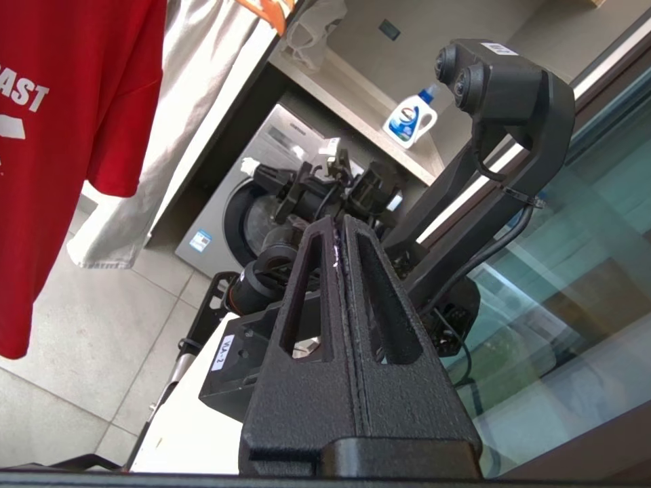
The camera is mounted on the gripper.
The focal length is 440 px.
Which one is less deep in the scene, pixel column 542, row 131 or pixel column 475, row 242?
pixel column 542, row 131
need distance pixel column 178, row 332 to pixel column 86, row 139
49.0 inches
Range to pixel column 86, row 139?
18.9 inches
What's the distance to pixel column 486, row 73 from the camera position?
7.7 inches
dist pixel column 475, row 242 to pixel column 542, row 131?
2.5 inches
